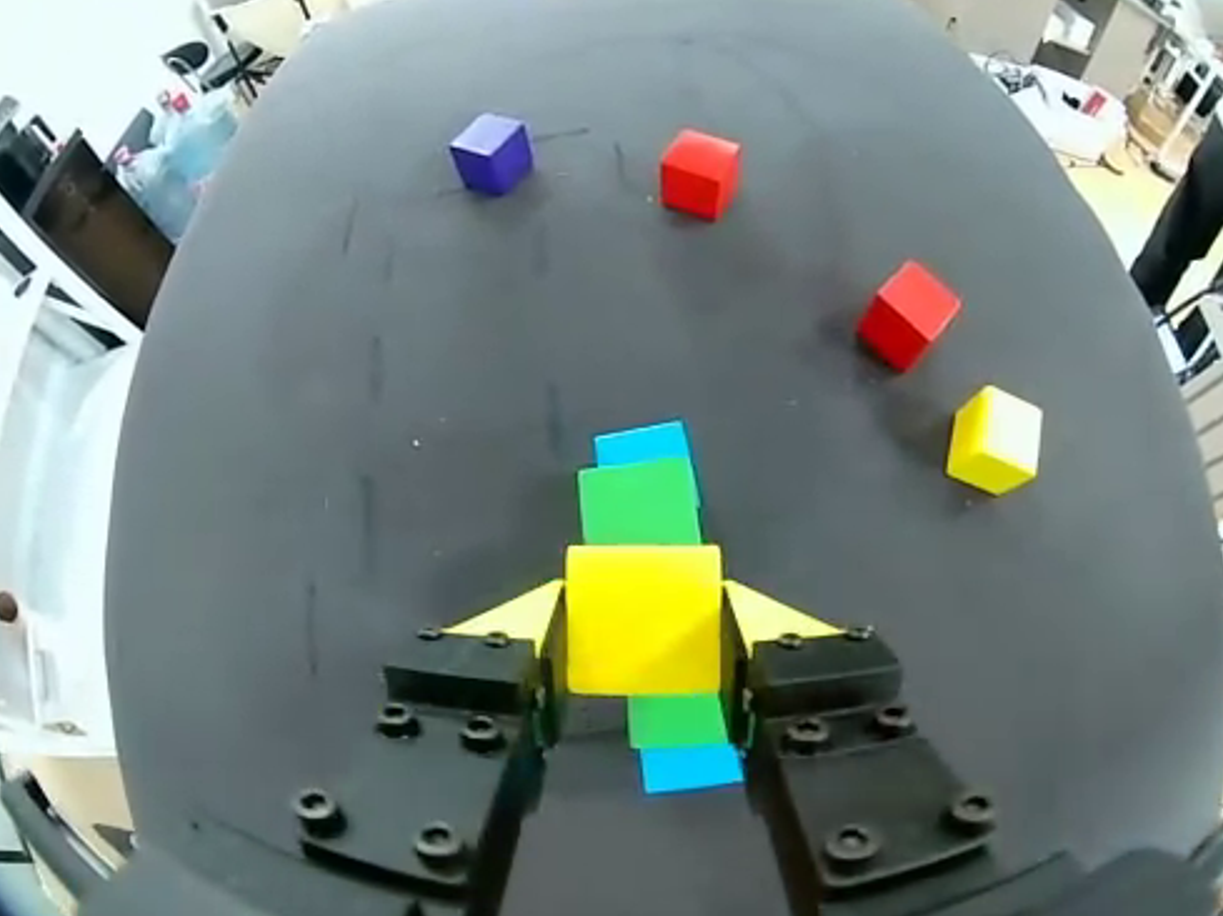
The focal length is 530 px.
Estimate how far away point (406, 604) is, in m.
0.180
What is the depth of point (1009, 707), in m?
0.149
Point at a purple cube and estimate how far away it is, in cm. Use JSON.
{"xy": [493, 153], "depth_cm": 24.0}
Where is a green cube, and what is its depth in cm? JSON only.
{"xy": [631, 504], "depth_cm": 13.6}
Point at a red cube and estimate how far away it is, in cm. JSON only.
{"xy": [914, 304], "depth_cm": 19.5}
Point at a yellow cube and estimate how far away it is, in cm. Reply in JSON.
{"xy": [644, 601], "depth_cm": 9.4}
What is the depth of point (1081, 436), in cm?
19.7
